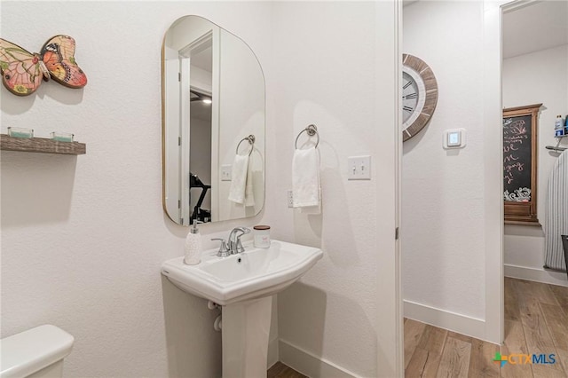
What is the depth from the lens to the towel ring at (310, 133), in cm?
150.9
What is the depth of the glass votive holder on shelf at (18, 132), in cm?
75.3
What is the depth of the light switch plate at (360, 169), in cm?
134.7
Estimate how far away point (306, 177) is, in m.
1.429
